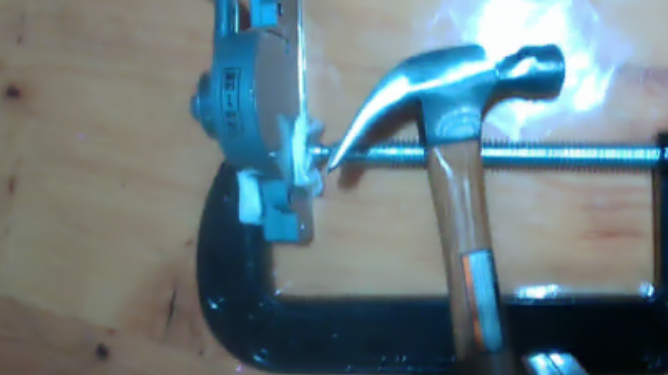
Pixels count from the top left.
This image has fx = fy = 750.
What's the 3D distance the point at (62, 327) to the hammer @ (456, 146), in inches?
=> 10.7in
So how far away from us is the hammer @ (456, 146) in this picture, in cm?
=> 38.2cm
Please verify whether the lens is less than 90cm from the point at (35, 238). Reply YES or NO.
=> YES
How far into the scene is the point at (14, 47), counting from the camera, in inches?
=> 19.0in
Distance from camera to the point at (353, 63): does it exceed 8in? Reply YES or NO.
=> YES
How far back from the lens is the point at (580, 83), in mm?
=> 408mm
